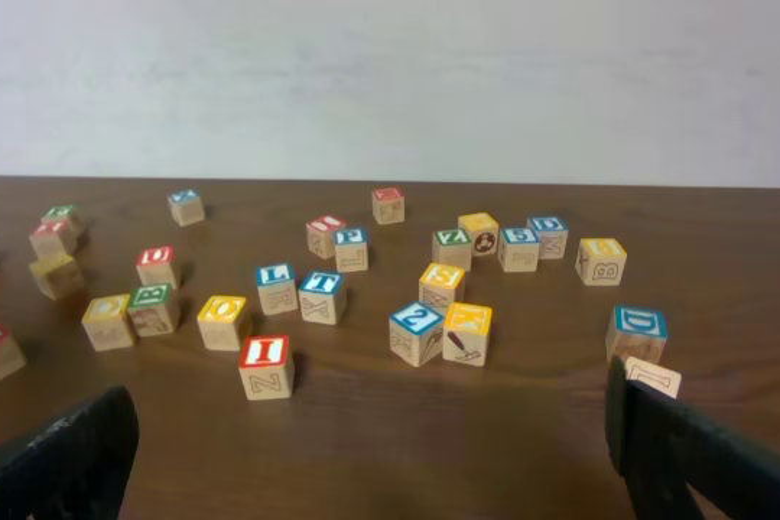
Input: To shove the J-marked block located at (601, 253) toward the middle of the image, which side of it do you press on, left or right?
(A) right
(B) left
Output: A
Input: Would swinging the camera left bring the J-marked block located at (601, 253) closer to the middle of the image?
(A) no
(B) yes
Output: A
